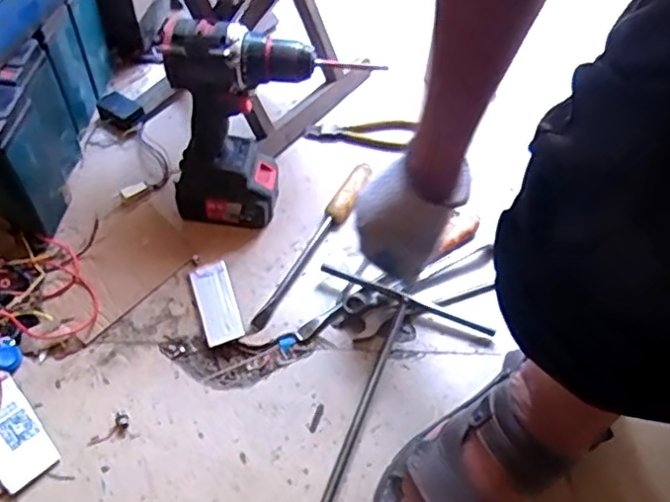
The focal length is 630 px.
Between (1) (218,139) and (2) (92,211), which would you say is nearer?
(1) (218,139)

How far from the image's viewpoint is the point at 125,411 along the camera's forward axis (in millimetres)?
610

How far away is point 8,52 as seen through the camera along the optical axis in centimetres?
64.1

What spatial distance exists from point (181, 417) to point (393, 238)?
271 millimetres

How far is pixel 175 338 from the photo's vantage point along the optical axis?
66.1cm

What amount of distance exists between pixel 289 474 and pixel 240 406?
3.23 inches

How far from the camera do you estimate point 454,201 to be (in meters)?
0.57

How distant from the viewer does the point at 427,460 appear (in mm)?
553

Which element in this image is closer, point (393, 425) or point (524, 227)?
point (524, 227)

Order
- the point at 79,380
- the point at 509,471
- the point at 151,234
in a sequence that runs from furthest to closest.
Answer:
the point at 151,234, the point at 79,380, the point at 509,471

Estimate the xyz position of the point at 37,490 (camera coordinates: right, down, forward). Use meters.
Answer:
(-0.269, 0.216, 0.558)

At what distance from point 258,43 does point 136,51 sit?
16.52 inches

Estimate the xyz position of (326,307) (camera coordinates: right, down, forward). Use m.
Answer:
(-0.009, 0.062, 0.687)

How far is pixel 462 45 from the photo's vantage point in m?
0.51

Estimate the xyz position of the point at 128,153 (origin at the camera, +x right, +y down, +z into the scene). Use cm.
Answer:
(-27.1, -12.8, 81.8)

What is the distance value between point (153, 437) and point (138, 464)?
0.03 m

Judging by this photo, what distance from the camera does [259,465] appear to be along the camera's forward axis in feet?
1.95

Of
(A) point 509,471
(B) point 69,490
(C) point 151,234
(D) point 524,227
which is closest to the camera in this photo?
(D) point 524,227

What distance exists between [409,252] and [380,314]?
0.367 ft

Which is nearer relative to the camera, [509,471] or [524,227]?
[524,227]

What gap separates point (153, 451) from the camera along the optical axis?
59.2cm

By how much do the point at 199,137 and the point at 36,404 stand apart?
1.048 ft

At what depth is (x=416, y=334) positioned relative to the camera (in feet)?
2.23
